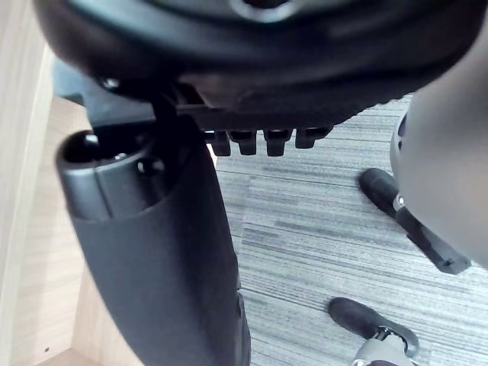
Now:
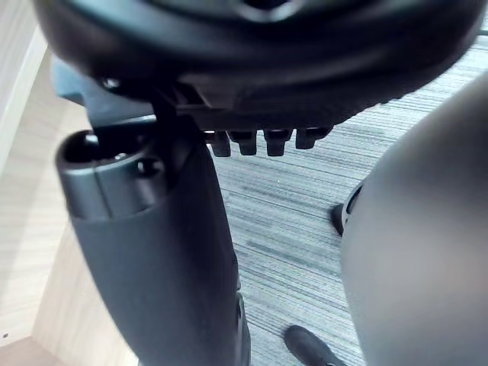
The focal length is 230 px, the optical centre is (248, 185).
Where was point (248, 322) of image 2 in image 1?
[289, 301]
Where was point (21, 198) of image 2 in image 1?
[45, 209]
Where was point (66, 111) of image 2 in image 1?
[75, 117]
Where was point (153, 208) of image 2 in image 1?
on the gripper
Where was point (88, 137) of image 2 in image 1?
on the gripper
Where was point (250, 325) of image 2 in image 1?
[291, 305]
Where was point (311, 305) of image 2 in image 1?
[351, 275]
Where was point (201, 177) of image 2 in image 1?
on the gripper
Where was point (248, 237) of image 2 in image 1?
[276, 217]
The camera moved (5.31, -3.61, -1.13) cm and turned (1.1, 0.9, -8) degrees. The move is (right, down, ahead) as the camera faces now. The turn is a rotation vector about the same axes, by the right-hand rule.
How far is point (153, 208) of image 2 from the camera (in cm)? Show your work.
In image 1: it moves with the camera, so can't triangulate
Estimated depth ≈ 5.2 cm
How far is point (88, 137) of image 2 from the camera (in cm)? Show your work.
In image 1: it moves with the camera, so can't triangulate
Estimated depth ≈ 5.2 cm
